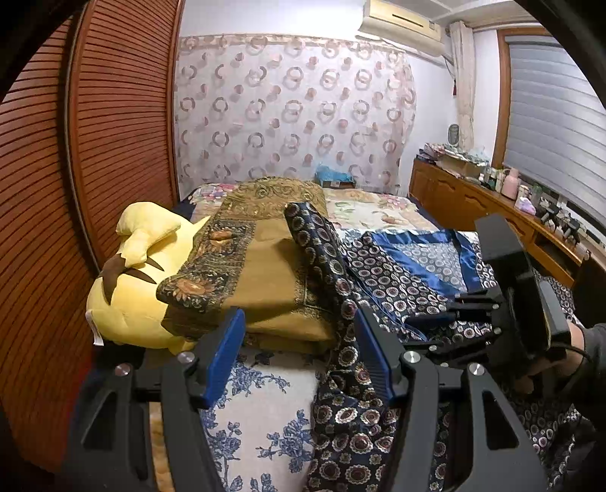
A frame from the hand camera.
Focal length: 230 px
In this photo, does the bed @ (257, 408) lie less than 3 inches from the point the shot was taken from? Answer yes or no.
No.
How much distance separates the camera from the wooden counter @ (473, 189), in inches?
The depth is 52.9 inches.
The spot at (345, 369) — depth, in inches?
6.3 inches or so.
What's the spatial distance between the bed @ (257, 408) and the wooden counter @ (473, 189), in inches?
Roughly 73.8 inches in a straight line.
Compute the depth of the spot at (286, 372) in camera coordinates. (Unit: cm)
It's about 19.1 centimeters away.
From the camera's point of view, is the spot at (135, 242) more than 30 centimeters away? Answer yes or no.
Yes.
